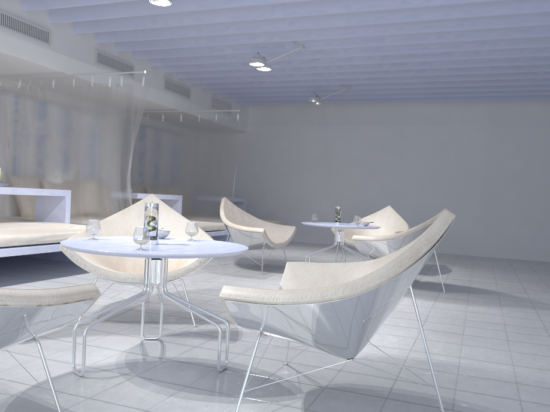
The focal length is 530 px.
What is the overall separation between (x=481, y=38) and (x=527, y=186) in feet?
12.8

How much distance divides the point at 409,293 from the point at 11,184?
14.5 feet

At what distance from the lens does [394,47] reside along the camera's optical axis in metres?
5.95

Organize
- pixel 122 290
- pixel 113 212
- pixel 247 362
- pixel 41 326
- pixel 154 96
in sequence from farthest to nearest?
1. pixel 154 96
2. pixel 113 212
3. pixel 122 290
4. pixel 247 362
5. pixel 41 326

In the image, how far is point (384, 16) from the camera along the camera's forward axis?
195 inches

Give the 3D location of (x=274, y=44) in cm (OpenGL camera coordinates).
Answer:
(0, 185, -610)

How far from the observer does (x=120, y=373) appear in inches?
87.6

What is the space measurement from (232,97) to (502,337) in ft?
23.3

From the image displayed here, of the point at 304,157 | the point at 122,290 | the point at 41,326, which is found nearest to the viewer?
the point at 41,326

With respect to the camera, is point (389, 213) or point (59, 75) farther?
point (389, 213)

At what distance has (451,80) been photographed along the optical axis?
7065 mm

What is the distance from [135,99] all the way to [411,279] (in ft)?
13.9

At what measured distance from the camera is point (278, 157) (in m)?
9.94

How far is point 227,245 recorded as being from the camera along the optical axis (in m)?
2.54

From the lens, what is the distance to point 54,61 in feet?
18.4

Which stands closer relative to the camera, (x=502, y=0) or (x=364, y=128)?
(x=502, y=0)

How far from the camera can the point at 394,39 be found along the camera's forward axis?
18.4 feet

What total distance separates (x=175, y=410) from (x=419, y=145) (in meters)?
7.86

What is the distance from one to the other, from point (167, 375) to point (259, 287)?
2358 mm

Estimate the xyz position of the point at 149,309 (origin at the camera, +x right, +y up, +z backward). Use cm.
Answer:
(-82, -68, -347)

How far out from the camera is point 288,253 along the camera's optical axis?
7.55 meters

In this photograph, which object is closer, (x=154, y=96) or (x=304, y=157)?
(x=154, y=96)

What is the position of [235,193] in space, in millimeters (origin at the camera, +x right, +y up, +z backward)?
(-755, 236, -10250)
